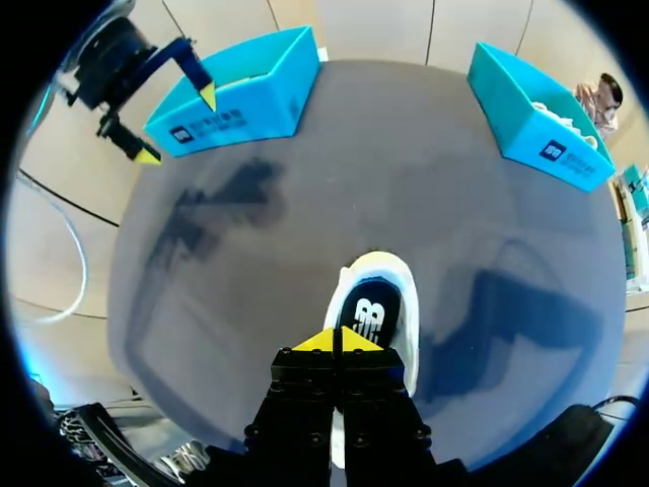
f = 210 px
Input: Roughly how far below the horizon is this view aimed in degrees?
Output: 71
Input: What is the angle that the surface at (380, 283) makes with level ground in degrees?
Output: 57
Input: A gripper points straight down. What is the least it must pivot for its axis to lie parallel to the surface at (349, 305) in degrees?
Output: 52
